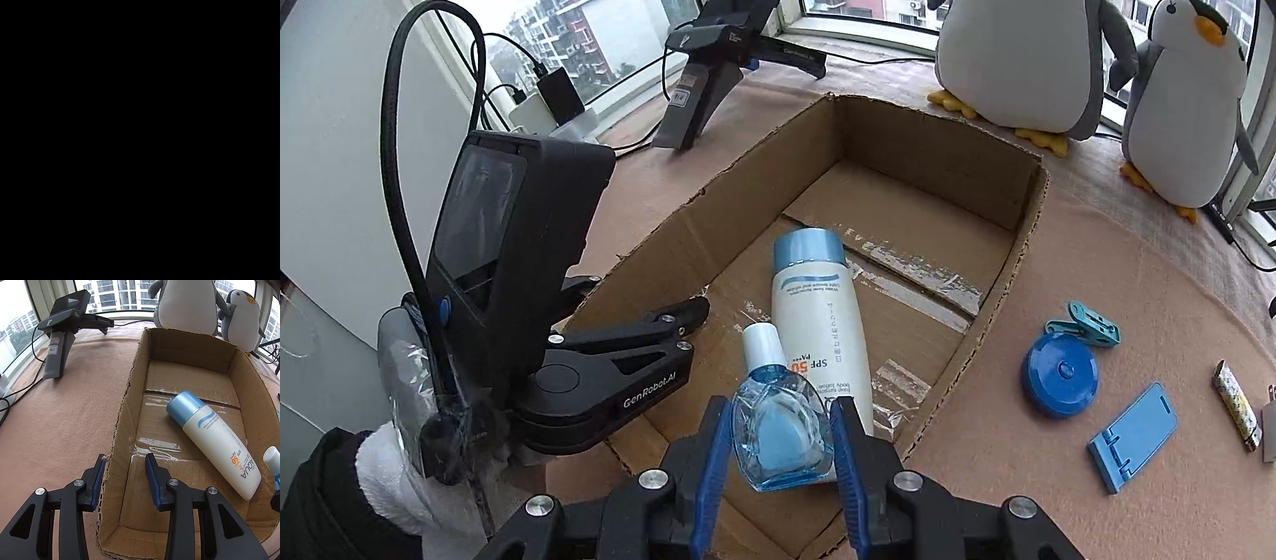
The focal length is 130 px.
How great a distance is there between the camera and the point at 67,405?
17.2cm

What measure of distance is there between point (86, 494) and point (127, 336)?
0.331 meters

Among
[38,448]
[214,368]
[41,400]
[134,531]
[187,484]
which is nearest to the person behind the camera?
[134,531]

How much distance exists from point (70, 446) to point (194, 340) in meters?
0.238

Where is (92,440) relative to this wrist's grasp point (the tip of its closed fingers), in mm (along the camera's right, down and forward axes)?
(-42, -14, 17)

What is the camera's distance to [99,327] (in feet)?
0.782

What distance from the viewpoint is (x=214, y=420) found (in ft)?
0.394

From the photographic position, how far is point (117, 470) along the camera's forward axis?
0.285 ft

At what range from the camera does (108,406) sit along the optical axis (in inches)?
6.68

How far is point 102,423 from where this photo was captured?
0.516 ft

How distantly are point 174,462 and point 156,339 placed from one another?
0.180 meters

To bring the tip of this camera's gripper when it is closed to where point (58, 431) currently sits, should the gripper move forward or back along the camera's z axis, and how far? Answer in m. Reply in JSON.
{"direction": "forward", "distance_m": 0.022}

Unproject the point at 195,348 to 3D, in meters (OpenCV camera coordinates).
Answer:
(0.095, -0.119, 0.184)

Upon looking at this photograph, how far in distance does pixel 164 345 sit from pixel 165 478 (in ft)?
0.640

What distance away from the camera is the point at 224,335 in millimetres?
284

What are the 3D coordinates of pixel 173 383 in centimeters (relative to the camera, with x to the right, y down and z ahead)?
(5.0, -5.3, 18.3)

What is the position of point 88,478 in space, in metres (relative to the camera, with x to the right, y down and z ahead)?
(-0.033, 0.039, 0.077)

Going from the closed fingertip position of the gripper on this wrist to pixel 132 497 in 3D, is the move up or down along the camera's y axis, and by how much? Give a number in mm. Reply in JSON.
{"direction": "down", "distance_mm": 35}

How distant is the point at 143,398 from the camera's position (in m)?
0.171

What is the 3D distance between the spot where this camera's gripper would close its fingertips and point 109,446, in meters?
0.025

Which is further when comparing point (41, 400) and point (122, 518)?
point (41, 400)

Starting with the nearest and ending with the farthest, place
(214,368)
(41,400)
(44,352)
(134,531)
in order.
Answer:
(134,531) → (41,400) → (214,368) → (44,352)

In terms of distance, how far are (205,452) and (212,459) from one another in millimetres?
11

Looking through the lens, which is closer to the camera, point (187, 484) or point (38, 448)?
point (187, 484)

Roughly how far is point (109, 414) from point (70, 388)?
0.091 m

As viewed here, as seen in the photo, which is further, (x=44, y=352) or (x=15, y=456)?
(x=44, y=352)

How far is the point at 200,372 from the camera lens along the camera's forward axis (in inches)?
7.86
